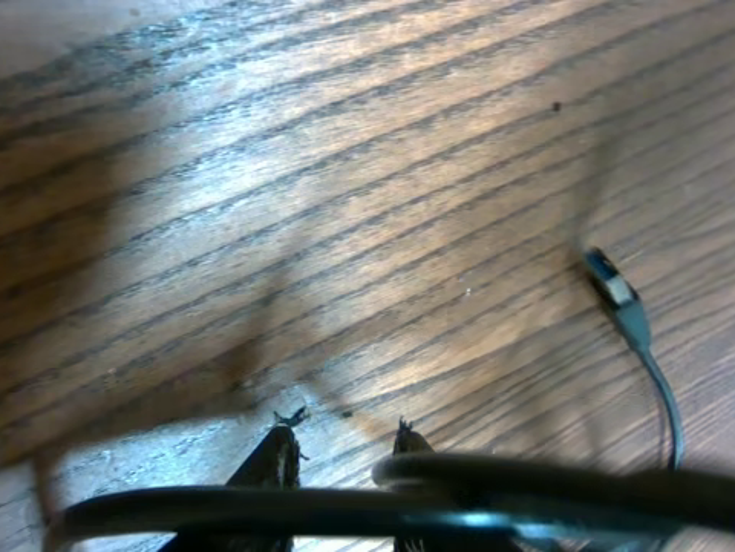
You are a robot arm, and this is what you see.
Input: Is pixel <646, 200> in front of pixel <357, 169>, as seen from the camera?
Output: No.
Input: Is pixel <607, 57> in front of pixel <204, 456>, as seen from the camera?
Output: No.
Input: How distant is pixel <646, 200> from pixel <458, 407>?
Output: About 0.086 metres.
Input: Can you tell how far pixel <466, 373> is from the camera?
Output: It's roughly 0.134 metres from the lens.
